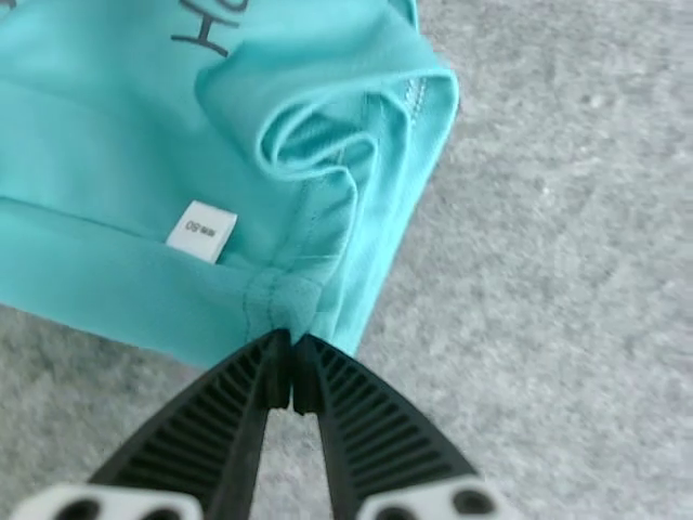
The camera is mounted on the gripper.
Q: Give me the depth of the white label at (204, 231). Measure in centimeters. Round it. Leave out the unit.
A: 15
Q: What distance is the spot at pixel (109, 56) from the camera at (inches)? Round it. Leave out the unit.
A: 6
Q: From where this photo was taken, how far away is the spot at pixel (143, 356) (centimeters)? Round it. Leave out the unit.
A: 18
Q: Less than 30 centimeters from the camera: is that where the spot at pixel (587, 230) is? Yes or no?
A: Yes.
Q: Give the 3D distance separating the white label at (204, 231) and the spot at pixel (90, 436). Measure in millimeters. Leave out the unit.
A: 93
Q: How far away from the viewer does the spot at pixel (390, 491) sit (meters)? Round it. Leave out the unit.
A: 0.08
